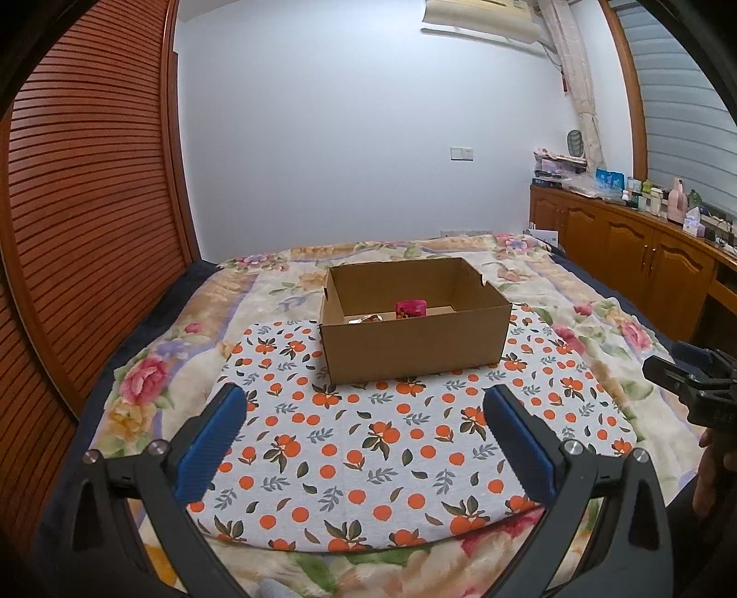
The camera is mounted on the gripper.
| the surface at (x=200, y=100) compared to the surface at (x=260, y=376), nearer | The surface at (x=260, y=376). |
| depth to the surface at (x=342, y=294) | 0.63m. |
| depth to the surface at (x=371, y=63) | 1.36m. |
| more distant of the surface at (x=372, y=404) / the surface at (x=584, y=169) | The surface at (x=584, y=169). |
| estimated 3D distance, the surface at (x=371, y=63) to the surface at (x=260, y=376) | 1.96m. |
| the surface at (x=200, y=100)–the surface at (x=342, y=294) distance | 1.94m. |
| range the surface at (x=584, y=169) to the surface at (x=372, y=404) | 2.17m. |
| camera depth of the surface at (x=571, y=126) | 1.50m. |
